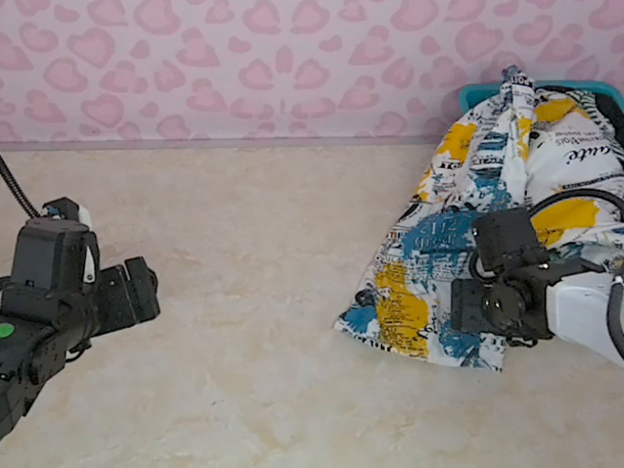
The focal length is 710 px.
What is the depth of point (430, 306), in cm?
99.1
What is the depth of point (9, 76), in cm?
116.1
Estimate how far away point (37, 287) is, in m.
0.61
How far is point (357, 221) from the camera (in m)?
1.13
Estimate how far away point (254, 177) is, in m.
1.19
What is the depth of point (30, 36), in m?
1.10
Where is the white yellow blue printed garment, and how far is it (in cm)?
(515, 148), 95.5 cm
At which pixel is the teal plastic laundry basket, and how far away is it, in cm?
(469, 97), 115.9 cm
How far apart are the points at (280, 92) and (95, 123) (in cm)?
32.8
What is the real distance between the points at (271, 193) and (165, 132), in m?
0.23
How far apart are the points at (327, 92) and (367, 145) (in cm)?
12.1
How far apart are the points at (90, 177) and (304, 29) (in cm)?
43.2
